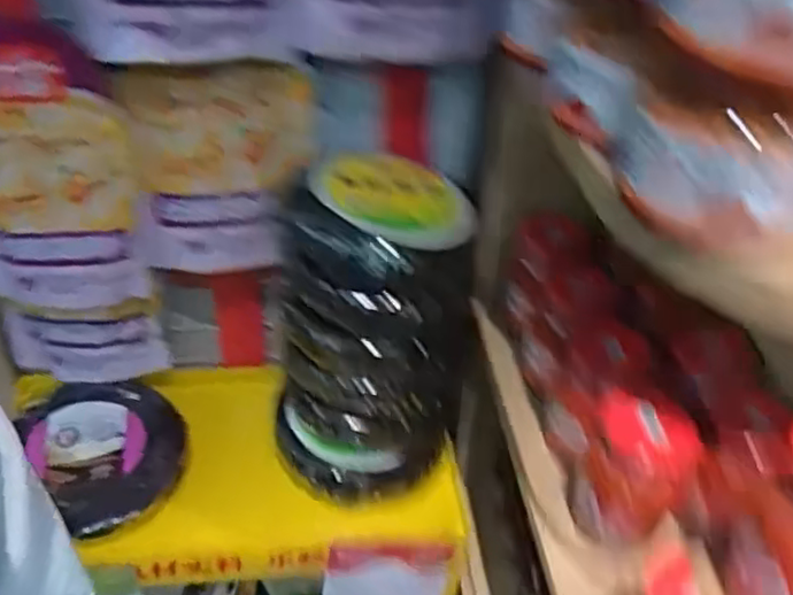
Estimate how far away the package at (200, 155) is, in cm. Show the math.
Endpoints: (212, 64), (212, 274)
Physical size ≈ 22.1 cm
Apparent size = 274 - 64 = 210 px
Focal length ≈ 780 px
Distance from the camera = focal length × physical size / apparent size = 780 × 22.1 / 210 = 82.1 cm
